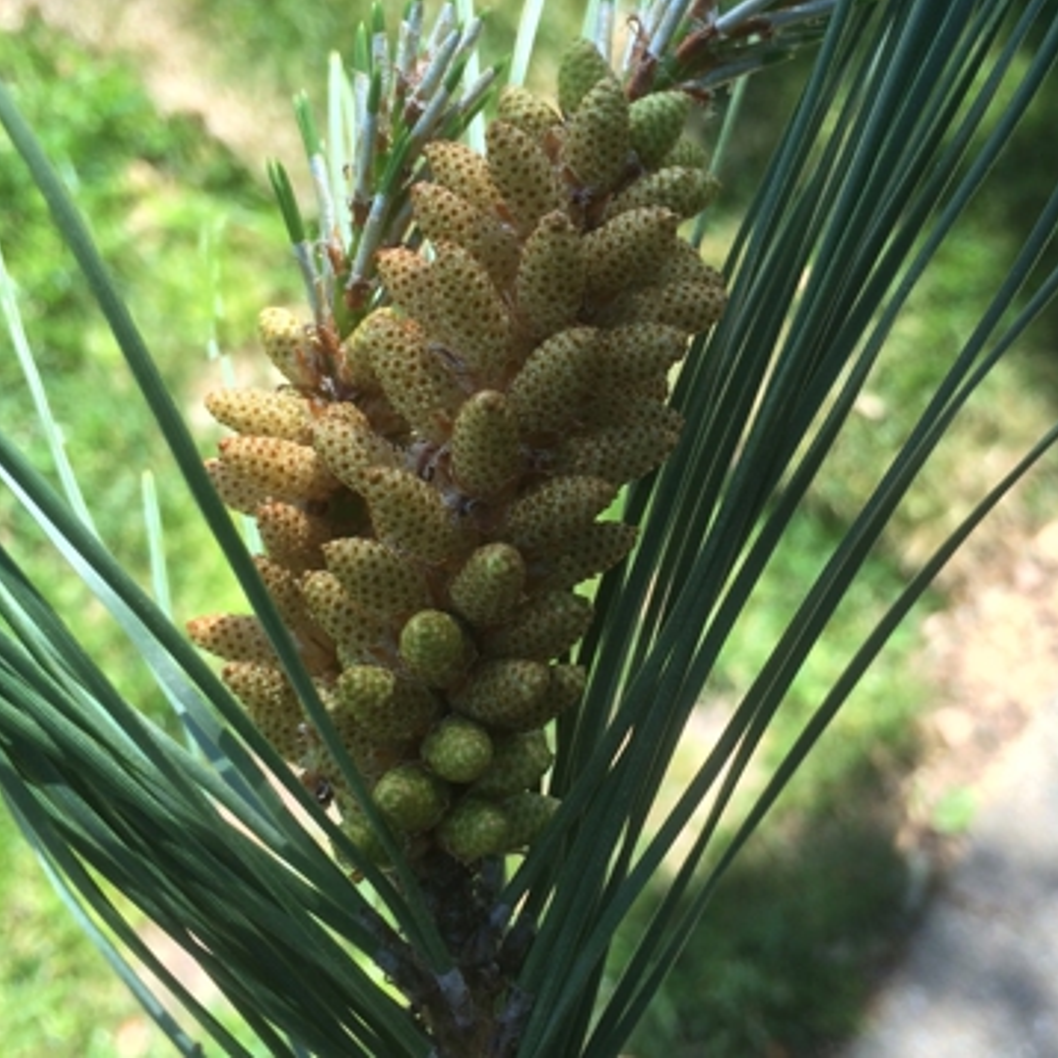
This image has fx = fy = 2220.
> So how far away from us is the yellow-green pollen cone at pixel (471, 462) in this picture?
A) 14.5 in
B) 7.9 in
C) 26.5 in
B)
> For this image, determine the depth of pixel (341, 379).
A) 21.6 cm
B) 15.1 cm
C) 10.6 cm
A)
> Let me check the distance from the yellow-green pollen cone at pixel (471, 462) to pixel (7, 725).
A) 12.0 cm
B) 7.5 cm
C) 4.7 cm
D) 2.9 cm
C)
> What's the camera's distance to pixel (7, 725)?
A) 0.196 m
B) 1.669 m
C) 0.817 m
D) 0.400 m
A)
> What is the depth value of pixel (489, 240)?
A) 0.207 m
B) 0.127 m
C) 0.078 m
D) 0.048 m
A)
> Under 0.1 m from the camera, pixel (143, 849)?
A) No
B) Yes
A)
